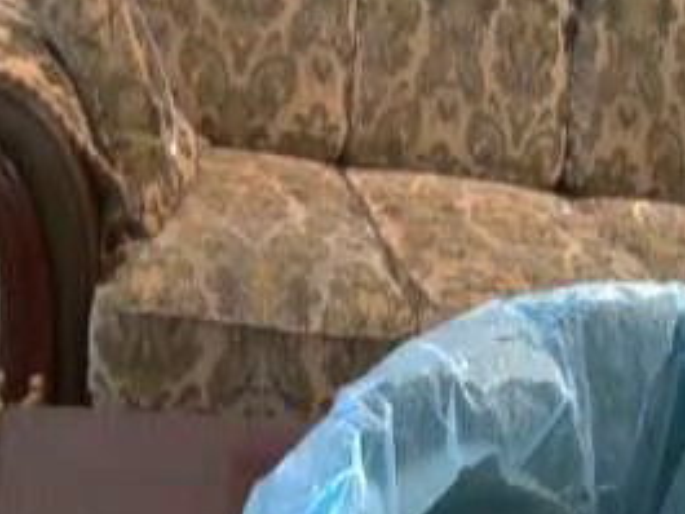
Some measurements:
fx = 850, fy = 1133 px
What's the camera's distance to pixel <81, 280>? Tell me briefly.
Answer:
Pixel <81, 280> is at a depth of 122 cm.
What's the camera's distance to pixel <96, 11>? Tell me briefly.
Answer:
Pixel <96, 11> is at a depth of 129 cm.
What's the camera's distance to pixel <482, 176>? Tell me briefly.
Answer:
Pixel <482, 176> is at a depth of 190 cm.
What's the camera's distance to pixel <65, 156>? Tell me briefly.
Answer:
Pixel <65, 156> is at a depth of 117 cm.
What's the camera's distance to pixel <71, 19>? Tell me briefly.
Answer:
Pixel <71, 19> is at a depth of 127 cm.
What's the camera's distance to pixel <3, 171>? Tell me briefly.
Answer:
Pixel <3, 171> is at a depth of 114 cm.
